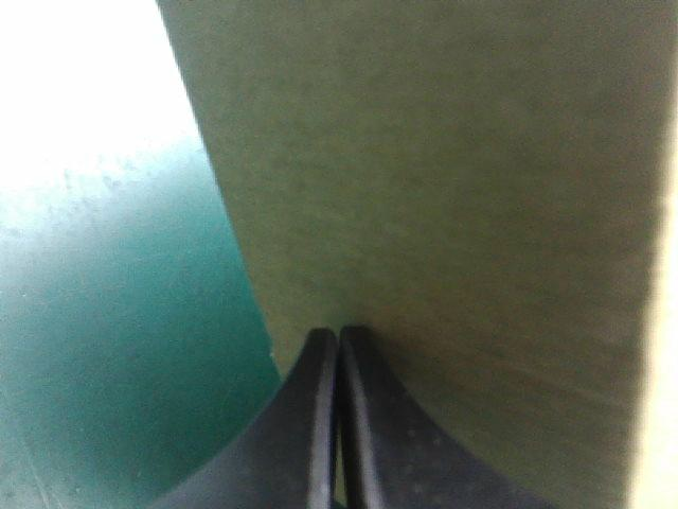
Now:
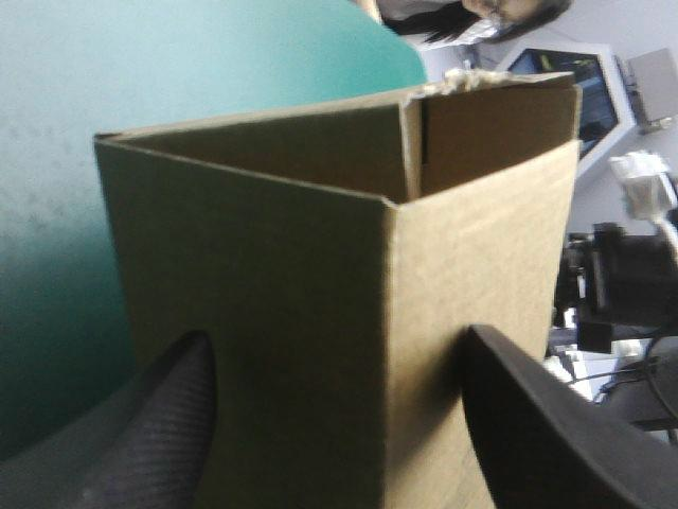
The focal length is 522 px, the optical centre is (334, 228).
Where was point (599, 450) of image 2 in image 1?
on the gripper
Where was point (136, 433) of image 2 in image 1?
on the gripper
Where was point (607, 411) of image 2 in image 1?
on the gripper
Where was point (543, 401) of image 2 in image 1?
on the gripper
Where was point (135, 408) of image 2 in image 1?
on the gripper
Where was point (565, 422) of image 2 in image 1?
on the gripper
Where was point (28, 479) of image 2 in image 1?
on the gripper
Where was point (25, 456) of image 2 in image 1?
on the gripper
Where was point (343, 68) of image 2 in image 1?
out of view
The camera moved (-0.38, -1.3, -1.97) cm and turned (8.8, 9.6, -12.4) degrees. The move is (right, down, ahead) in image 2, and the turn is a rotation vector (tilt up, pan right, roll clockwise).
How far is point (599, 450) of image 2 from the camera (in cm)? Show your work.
Match in image 1: it moves with the camera, so can't triangulate
Estimated depth ≈ 7.1 cm
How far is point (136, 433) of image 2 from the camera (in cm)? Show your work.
Match in image 1: it moves with the camera, so can't triangulate
Estimated depth ≈ 7.7 cm
